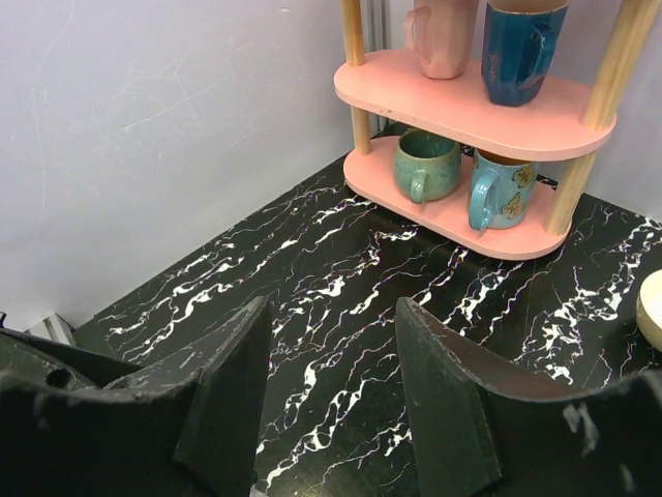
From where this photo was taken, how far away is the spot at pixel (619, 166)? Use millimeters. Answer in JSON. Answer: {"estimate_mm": 596}
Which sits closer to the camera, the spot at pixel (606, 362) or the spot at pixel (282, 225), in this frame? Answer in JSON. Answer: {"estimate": "spot at pixel (606, 362)"}
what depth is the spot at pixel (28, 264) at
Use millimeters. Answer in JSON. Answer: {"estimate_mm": 563}
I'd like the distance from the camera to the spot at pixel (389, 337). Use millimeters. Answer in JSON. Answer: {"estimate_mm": 526}
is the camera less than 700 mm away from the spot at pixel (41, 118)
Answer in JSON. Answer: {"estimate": true}
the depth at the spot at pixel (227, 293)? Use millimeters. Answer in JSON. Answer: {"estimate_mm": 612}
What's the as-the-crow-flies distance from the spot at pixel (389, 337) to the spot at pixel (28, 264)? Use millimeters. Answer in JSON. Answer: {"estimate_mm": 512}
